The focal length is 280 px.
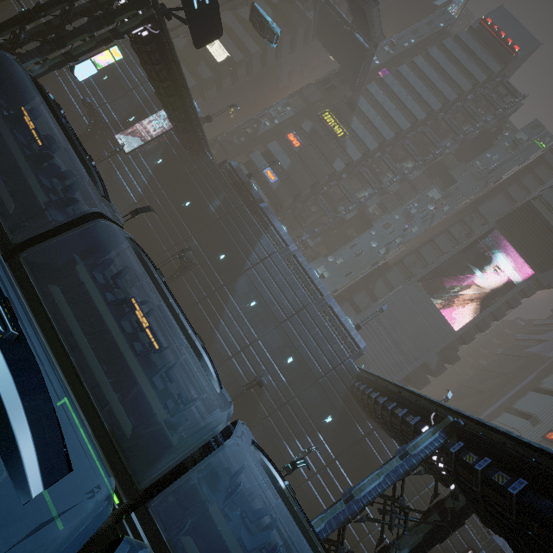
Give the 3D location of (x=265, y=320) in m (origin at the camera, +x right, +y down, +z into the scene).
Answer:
(-1.01, 4.16, 25.83)

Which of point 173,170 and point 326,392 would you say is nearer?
point 326,392

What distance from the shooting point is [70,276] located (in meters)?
11.3

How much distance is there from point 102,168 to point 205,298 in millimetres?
17674

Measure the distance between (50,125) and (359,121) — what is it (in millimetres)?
38064

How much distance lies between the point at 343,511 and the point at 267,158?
39.2 metres

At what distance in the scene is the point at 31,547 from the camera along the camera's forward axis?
24.6 ft

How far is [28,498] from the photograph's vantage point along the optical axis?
2523 millimetres

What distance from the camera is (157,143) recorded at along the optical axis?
95.9 feet

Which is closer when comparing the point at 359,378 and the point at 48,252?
the point at 48,252

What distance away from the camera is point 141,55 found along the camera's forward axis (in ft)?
60.4

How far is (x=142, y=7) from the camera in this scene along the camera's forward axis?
16.0 m

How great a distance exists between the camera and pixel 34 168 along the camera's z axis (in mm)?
10969

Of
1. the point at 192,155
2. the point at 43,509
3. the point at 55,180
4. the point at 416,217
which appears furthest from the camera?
the point at 416,217

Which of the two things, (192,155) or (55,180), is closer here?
(55,180)

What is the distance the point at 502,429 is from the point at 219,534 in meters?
10.2

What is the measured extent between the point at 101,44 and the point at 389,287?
39810mm

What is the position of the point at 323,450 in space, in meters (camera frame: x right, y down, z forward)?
(4.02, 14.87, 23.61)

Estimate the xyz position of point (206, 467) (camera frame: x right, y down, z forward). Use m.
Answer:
(-2.34, 6.32, 9.17)

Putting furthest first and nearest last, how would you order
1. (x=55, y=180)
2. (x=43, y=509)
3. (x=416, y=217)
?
1. (x=416, y=217)
2. (x=55, y=180)
3. (x=43, y=509)

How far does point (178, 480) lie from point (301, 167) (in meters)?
38.9

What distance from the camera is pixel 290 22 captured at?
46.6 metres

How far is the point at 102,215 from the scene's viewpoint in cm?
987
